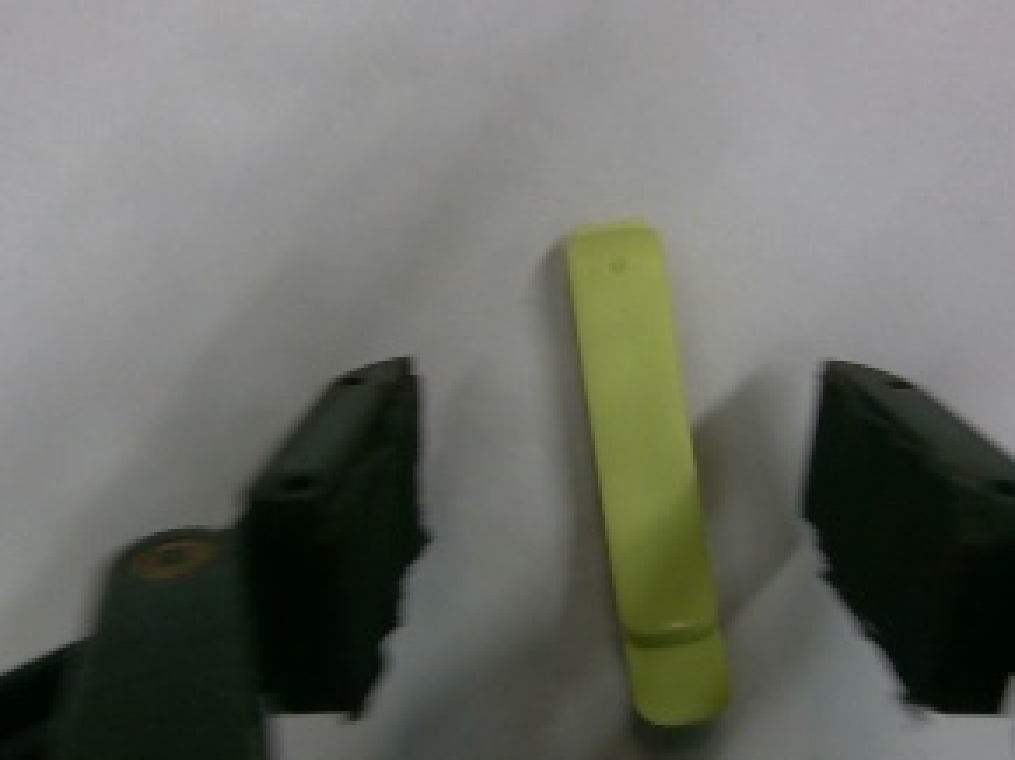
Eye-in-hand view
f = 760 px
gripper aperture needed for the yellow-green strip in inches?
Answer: Approx. 0.5 inches
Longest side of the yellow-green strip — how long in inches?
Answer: Approx. 2.7 inches
